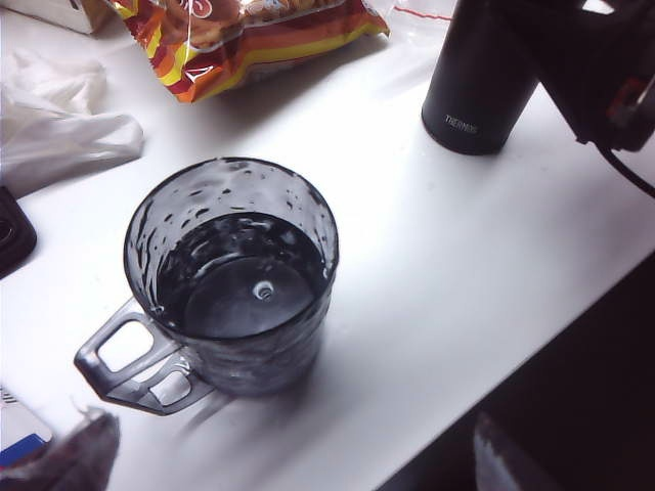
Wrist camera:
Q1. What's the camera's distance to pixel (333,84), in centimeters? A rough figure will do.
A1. 35

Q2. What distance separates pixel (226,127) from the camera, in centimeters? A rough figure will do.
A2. 32

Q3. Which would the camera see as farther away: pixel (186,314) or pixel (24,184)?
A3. pixel (24,184)

